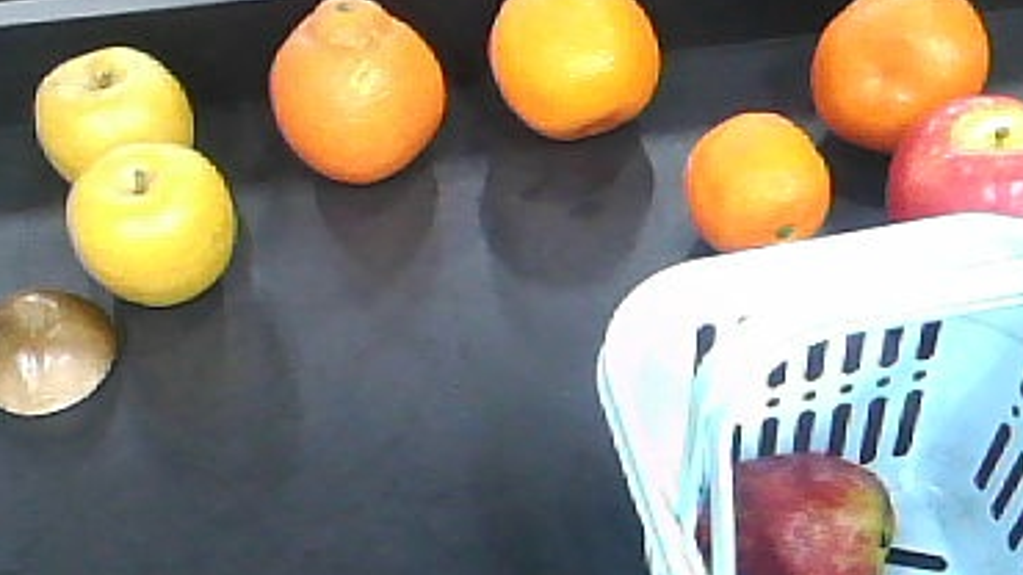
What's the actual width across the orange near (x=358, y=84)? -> 9.0 centimetres, roughly.
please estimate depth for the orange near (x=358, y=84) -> 71.6 centimetres from the camera.
